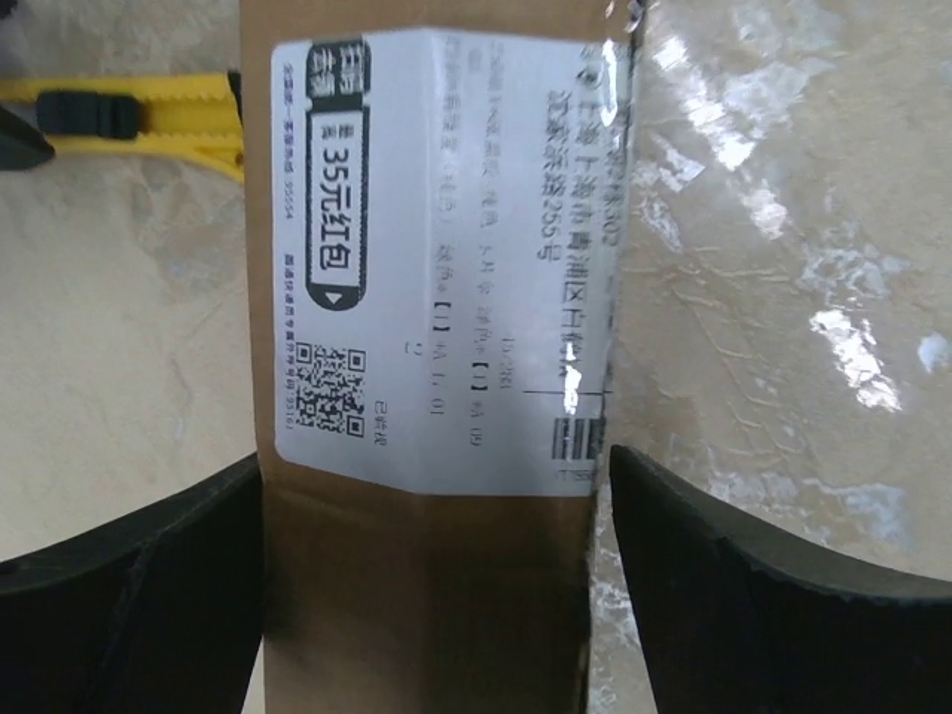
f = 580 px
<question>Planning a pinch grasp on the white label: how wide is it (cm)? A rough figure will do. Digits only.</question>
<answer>6</answer>
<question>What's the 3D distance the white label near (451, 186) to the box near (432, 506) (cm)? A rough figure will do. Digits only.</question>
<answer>5</answer>
